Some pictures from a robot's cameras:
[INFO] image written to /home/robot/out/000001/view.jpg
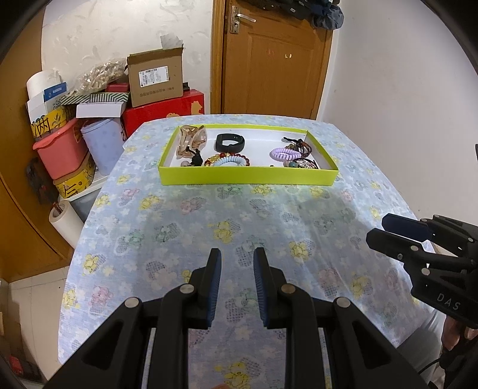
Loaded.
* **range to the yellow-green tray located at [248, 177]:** 0.26 meters
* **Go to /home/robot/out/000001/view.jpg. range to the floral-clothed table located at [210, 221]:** 0.22 meters
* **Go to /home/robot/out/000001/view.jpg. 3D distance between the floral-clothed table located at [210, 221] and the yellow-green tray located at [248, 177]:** 0.09 meters
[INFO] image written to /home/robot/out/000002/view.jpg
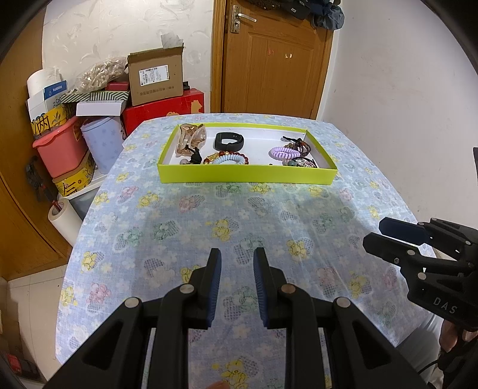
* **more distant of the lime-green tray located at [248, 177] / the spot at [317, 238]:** The lime-green tray located at [248, 177]
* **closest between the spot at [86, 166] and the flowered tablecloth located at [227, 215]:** The flowered tablecloth located at [227, 215]
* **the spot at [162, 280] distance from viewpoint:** 0.16 meters
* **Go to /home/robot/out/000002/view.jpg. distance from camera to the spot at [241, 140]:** 0.33 meters
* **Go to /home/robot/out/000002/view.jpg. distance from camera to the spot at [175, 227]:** 0.21 meters
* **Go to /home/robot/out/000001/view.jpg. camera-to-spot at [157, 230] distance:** 0.20 meters
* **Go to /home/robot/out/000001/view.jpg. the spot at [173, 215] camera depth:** 0.22 meters
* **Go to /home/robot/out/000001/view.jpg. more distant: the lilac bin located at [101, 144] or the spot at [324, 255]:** The lilac bin located at [101, 144]
